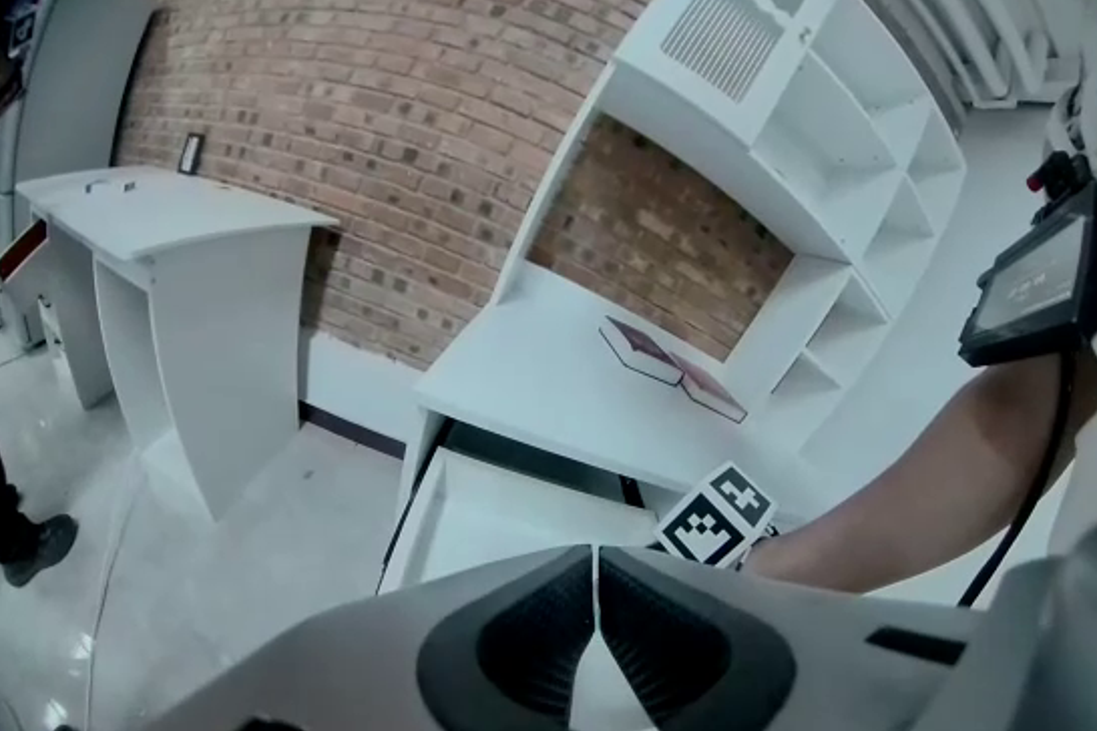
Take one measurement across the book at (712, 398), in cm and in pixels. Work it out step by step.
Real size ≈ 24.2 cm
Edges: (673, 359), (737, 423)
Size in pixels = √((737 − 673)² + (423 − 359)²) = 91 px
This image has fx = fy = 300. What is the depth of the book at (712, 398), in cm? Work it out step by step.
Distance from the camera = focal length × real size ÷ size in pixels = 300 × 24.2 ÷ 91 = 79.8 cm
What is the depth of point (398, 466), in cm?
101.2
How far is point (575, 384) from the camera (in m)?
0.451
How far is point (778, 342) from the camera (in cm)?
76.5
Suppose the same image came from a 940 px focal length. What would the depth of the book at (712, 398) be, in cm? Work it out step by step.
Distance from the camera = focal length × real size ÷ size in pixels = 940 × 24.2 ÷ 91 = 250.0 cm
